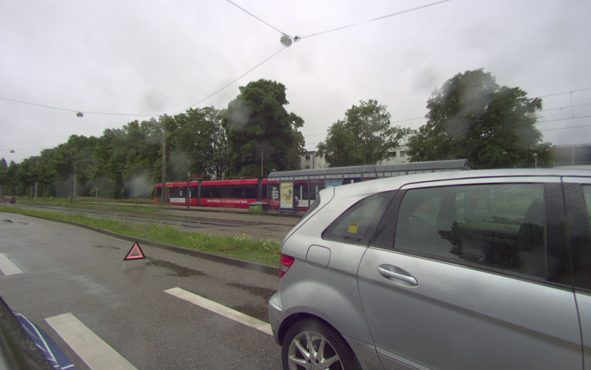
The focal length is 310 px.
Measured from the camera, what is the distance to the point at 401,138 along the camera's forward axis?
6660 cm

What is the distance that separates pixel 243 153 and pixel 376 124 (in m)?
32.6

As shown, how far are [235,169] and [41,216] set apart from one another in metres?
31.1

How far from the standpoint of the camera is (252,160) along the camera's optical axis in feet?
151

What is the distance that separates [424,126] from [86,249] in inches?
2383

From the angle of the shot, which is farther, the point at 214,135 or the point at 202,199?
the point at 214,135

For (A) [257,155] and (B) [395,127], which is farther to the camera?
(B) [395,127]

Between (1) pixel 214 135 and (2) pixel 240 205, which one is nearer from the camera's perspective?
(2) pixel 240 205

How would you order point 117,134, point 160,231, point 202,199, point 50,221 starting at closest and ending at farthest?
point 160,231 < point 50,221 < point 202,199 < point 117,134

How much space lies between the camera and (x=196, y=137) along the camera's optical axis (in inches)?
2036

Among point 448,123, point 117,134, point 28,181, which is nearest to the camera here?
point 448,123

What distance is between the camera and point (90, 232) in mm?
11780

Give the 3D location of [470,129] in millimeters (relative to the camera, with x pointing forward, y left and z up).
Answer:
(42279, -23414, 7164)

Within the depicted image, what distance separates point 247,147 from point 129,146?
42.0 m

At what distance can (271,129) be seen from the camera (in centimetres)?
4644

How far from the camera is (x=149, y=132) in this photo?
73.8m

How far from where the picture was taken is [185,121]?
60.7 meters

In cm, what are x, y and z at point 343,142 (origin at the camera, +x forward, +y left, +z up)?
(5178, -792, 687)

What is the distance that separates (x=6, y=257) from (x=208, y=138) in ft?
169

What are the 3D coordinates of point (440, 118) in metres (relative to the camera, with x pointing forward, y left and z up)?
(47.76, -22.06, 9.84)

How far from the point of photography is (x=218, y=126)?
57.4 metres

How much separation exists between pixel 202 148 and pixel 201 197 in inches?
627

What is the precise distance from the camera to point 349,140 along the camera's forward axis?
5312cm
